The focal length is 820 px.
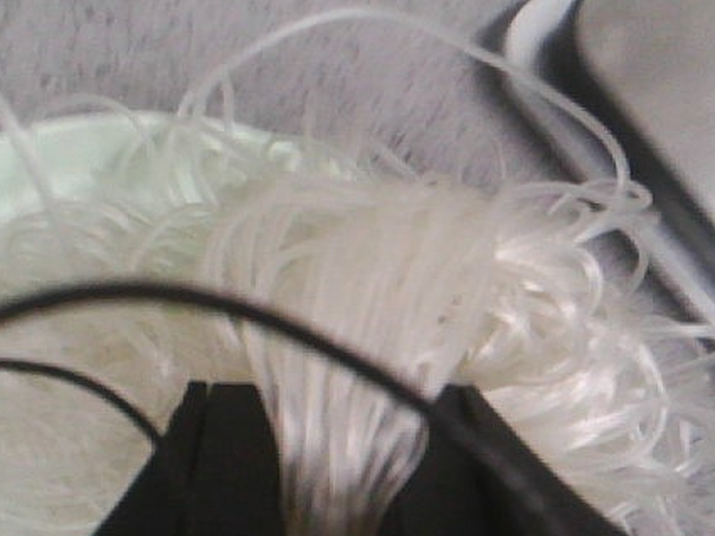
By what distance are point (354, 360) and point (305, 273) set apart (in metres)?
0.017

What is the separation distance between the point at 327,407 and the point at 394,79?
0.156 meters

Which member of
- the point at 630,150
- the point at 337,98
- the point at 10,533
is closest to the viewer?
the point at 10,533

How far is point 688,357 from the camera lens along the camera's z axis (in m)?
0.230

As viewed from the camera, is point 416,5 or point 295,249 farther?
point 416,5

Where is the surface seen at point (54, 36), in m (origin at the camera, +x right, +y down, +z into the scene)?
(-0.082, -0.063, 0.222)

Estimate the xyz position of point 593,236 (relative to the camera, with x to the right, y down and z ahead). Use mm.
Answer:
(65, -9, 230)

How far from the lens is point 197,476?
0.300 ft

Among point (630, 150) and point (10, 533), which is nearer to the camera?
point (10, 533)

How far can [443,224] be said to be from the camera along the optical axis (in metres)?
0.125

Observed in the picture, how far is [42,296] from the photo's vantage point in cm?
16.5

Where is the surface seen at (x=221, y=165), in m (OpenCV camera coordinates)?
(-0.032, -0.024, 0.195)

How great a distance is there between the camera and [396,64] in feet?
0.804

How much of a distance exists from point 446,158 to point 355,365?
0.140 m

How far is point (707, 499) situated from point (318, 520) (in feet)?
0.521

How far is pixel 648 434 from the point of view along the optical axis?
0.144 metres

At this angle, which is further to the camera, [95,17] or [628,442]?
[95,17]

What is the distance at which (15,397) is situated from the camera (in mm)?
161

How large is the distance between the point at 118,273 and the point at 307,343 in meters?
0.082

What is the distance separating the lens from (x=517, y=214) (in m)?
0.134

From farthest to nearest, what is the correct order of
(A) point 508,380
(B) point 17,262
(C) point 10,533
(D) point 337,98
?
(D) point 337,98 → (B) point 17,262 → (C) point 10,533 → (A) point 508,380

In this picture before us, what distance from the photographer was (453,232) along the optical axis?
12.5 cm

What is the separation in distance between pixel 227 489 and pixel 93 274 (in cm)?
10.3
